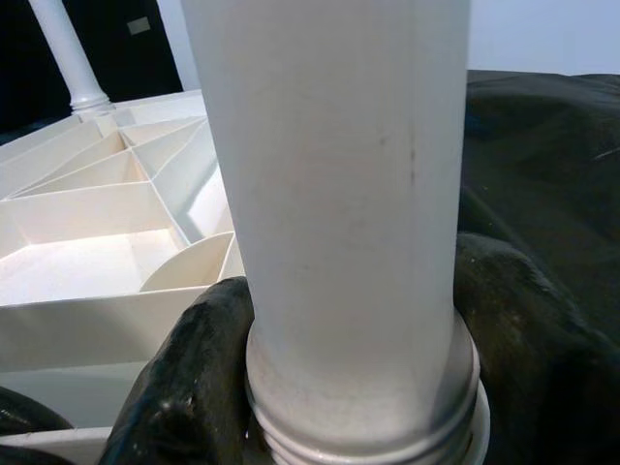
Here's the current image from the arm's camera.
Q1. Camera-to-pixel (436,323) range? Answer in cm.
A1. 6.2

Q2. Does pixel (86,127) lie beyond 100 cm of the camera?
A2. no

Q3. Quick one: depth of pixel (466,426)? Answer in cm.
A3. 6.5

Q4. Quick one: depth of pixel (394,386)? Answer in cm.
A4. 6.2

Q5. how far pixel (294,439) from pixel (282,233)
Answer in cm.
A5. 3.4

